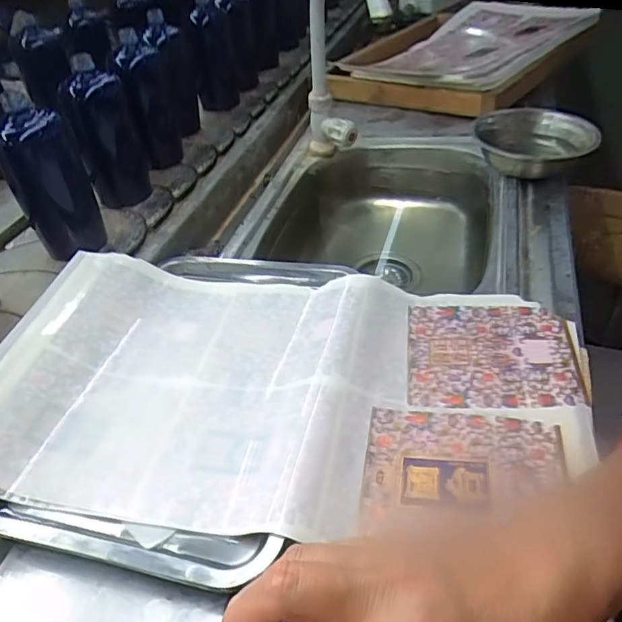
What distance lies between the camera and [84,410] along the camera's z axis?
494 mm

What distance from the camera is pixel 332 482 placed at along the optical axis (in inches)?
15.85

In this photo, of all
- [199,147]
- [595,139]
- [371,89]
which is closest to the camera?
[595,139]

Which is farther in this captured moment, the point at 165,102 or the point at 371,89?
the point at 371,89

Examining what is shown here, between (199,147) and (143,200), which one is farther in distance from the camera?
(199,147)

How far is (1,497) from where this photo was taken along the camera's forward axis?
1.399ft

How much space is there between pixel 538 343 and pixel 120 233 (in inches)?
20.72

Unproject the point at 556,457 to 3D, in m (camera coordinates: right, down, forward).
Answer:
(0.181, 0.108, 0.401)

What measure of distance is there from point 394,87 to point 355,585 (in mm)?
1021

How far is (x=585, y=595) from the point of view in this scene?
20.8cm

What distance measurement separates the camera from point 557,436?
41.5 cm

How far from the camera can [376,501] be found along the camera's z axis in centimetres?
39.6

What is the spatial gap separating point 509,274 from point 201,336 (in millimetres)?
334

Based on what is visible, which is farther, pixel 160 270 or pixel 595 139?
pixel 595 139

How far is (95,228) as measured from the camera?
693 mm

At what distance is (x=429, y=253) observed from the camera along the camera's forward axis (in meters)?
0.819

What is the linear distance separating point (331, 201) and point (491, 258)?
38.1 cm

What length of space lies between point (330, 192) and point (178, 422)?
0.573 meters

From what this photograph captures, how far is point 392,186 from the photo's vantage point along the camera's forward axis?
3.204 ft

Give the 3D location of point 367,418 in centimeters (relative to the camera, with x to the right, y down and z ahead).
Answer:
(4.6, 8.8, 44.7)

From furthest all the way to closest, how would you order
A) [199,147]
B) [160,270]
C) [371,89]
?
[371,89] → [199,147] → [160,270]

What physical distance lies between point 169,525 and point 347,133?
0.675 m

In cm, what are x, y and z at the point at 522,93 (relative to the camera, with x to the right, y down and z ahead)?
(35.6, -36.8, 91.6)
